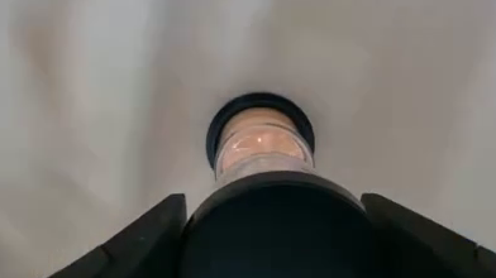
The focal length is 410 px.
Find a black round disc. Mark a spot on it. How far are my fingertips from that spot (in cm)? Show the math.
Where the fingertips would meet: at (271, 209), depth ≈ 11.0 cm
Black round disc: at (279, 259), depth ≈ 8.2 cm
Forward = object depth - fingertip depth = 8.2 - 11.0 = -2.8 cm
Right of the fingertips ≈ -0.1 cm
Down from the fingertips ≈ 0.5 cm
Total distance = √(forward² + right² + down²) = √((-2.8)² + (-0.1)² + 0.5²) = 2.8 cm
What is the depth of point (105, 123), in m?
0.189
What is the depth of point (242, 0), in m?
0.168
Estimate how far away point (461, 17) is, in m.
0.160
